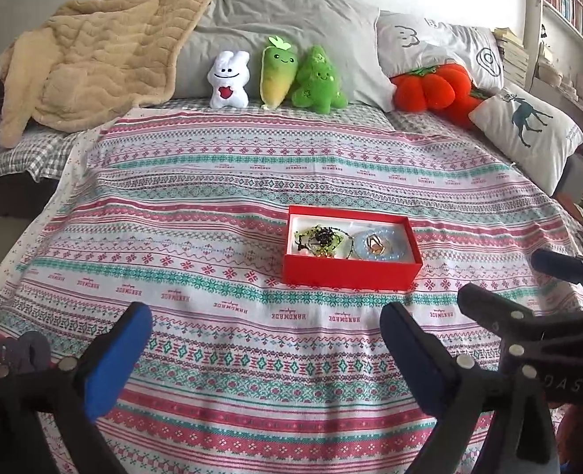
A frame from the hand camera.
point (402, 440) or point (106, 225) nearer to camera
point (402, 440)
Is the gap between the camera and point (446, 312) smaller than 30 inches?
yes
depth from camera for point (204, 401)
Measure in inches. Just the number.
8.7
